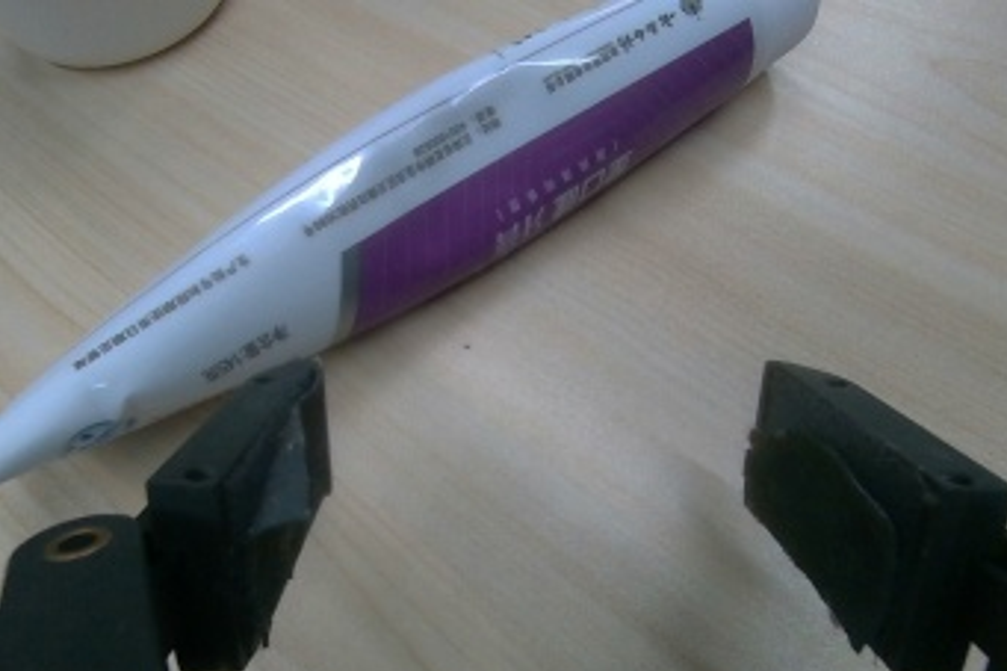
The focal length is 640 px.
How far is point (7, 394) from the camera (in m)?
0.142
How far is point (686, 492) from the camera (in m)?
0.122
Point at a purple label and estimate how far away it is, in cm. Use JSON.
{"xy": [515, 199], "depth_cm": 13.1}
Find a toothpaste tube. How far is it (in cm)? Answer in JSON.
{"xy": [471, 167], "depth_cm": 12.6}
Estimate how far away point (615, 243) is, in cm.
14.6
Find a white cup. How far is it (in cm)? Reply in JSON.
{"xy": [84, 33], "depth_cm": 17.3}
